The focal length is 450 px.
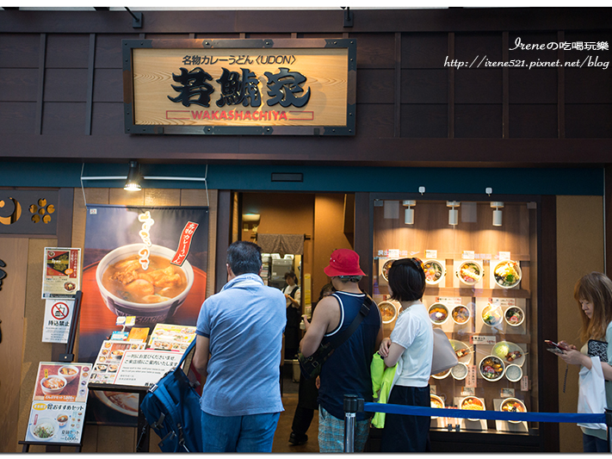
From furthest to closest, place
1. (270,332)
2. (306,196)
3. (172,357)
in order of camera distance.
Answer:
(306,196), (172,357), (270,332)

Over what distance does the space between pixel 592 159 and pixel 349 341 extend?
2.60m

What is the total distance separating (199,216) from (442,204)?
2.21m

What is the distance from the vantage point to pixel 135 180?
152 inches

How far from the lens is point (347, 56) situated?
3.72 meters

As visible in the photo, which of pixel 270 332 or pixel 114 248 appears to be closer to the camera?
pixel 270 332

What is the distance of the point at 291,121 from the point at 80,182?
2009mm

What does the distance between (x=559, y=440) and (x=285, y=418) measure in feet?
9.15

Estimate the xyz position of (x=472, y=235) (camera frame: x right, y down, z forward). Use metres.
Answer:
(1.54, 0.06, 4.17)

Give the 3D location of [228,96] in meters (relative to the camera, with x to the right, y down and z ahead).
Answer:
(-0.66, -1.13, 3.77)

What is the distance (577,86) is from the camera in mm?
3869

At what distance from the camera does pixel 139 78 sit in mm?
3788

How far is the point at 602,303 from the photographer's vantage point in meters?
2.75

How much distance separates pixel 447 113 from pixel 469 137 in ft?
0.92

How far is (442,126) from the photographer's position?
3.86 metres

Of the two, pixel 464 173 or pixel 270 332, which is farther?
pixel 464 173

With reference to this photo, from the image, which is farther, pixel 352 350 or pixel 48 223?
pixel 48 223

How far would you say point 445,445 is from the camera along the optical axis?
3.86m

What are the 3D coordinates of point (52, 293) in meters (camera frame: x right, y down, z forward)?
(-2.26, 0.57, 3.95)

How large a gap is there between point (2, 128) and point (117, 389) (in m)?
2.55

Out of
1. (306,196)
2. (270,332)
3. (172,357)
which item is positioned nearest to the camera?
(270,332)

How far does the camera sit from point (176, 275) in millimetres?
3940

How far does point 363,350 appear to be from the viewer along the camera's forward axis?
114 inches
